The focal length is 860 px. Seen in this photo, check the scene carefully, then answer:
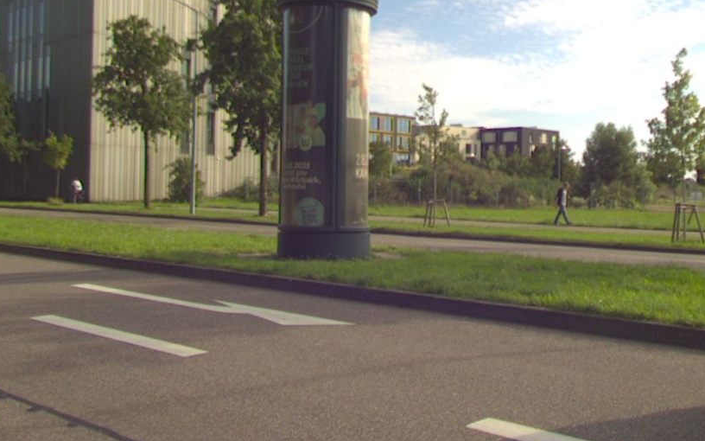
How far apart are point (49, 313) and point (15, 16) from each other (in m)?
70.1

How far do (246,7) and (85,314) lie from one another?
94.6ft

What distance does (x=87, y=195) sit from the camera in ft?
209

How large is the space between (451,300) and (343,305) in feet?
4.58

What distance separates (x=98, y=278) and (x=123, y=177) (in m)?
53.8

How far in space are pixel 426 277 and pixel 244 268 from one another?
3130mm

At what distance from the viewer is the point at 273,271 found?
38.5 ft

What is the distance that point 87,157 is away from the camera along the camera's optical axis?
209ft

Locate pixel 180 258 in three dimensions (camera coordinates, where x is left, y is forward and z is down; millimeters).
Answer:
(2724, 14204, 560)

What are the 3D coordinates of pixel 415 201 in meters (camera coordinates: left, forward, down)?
(-5.04, 67.92, -1.53)

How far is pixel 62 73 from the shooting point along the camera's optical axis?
66.8m

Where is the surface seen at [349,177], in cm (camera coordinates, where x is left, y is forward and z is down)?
(2, 1380, -67)

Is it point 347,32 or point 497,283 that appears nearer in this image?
point 497,283

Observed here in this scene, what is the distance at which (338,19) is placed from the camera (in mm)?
13578

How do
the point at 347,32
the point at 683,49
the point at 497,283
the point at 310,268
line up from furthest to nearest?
the point at 683,49 → the point at 347,32 → the point at 310,268 → the point at 497,283

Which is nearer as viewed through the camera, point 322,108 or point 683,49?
point 322,108

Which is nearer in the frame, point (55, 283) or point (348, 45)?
point (55, 283)

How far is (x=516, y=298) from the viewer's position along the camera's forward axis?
8.86m

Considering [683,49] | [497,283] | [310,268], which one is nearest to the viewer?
[497,283]

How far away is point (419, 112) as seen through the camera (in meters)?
29.9

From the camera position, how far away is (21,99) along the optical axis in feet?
235

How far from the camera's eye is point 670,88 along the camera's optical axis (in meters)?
23.0

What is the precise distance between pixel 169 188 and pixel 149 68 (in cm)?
2142
